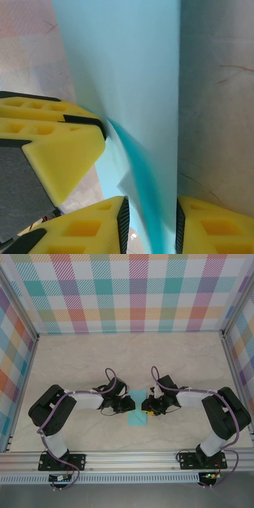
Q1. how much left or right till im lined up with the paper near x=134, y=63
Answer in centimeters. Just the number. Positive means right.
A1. -0.7

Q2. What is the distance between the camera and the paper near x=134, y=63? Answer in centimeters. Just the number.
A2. 7.9

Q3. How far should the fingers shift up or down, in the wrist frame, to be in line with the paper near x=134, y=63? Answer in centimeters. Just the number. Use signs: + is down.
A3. -5.9

